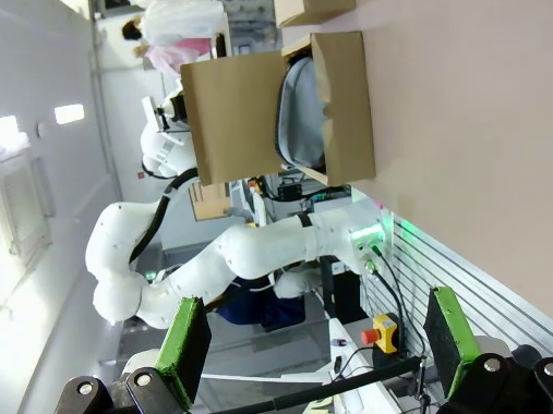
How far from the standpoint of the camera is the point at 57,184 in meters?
3.18

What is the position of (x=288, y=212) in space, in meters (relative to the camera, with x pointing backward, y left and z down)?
(-2.772, -0.083, 0.042)

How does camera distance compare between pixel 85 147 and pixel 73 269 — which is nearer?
pixel 73 269

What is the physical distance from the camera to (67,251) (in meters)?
3.15

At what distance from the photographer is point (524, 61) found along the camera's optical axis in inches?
11.09

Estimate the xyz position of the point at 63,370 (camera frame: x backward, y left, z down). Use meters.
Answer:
(-2.550, 1.626, 1.248)

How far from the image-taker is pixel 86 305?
3306mm

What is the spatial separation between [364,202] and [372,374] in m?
0.46

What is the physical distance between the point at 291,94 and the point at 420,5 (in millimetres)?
299

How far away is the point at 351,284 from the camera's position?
2401 millimetres

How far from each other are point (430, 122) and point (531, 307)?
12.40 inches

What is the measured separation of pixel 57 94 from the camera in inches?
132.28

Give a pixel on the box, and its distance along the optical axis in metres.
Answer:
(344,106), 0.601 metres

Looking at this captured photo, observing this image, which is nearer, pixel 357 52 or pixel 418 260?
pixel 357 52

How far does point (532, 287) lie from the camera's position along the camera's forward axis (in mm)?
323

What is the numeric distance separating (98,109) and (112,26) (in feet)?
3.83

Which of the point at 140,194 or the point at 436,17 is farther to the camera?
the point at 140,194

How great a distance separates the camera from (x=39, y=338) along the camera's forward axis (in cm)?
233.7
